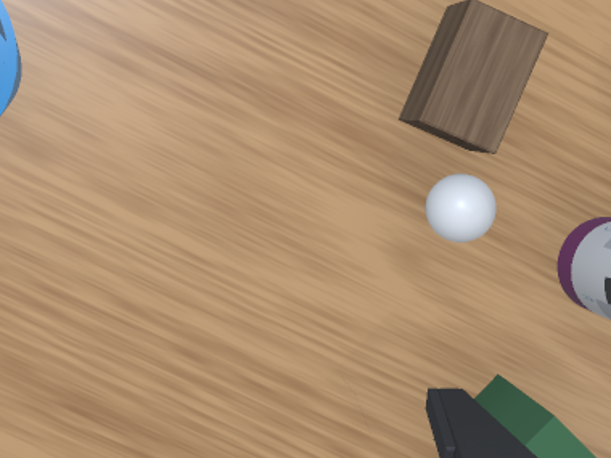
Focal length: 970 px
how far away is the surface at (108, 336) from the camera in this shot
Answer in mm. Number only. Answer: 431
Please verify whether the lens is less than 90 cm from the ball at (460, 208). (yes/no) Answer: Yes.
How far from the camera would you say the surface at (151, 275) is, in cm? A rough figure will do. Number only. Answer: 43
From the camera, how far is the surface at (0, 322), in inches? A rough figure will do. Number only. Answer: 17
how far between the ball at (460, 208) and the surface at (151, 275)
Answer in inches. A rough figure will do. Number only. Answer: 5
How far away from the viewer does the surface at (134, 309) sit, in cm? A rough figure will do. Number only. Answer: 43
